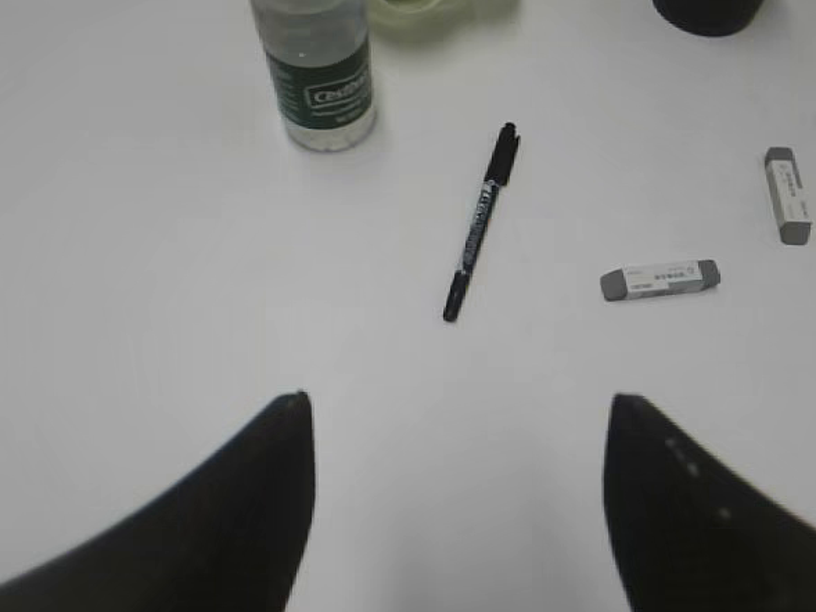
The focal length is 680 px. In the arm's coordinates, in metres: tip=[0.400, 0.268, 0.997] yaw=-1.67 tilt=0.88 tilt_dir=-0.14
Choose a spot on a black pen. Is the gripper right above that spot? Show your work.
Black pen: pixel (496, 177)
Where the gripper would land: (425, 569)
Offset right in the image ≈ 0.039 m
Offset up in the image ≈ 0.217 m
Image right, in the arm's axes = (cos(yaw), sin(yaw)) = (cos(-1.67), sin(-1.67)) = (-0.099, -0.995)
Image up, in the arm's axes = (-sin(yaw), cos(yaw)) = (0.995, -0.099)
Move = offset right × image right + offset up × image up = 0.039 × (-0.099, -0.995) + 0.217 × (0.995, -0.099) = (0.212, -0.060) m
Goal = tip + move = (0.400, 0.268) + (0.212, -0.060) = (0.612, 0.208) m
Length of the move = √(0.212² + (-0.060)²) = 0.220 m
Lined up (within 0.02 m)? 0.220 ≥ 0.02, so no
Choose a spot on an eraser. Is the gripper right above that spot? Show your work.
Eraser: pixel (783, 175)
Where the gripper would land: (425, 569)
Offset right in the image ≈ 0.216 m
Offset up in the image ≈ 0.223 m
Image right, in the arm's axes = (cos(yaw), sin(yaw)) = (cos(-1.67), sin(-1.67)) = (-0.099, -0.995)
Image up, in the arm's axes = (-sin(yaw), cos(yaw)) = (0.995, -0.099)
Move = offset right × image right + offset up × image up = 0.216 × (-0.099, -0.995) + 0.223 × (0.995, -0.099) = (0.201, -0.237) m
Goal = tip + move = (0.400, 0.268) + (0.201, -0.237) = (0.601, 0.031) m
Length of the move = √(0.201² + (-0.237)²) = 0.311 m
Lined up (within 0.02 m)? 0.311 ≥ 0.02, so no
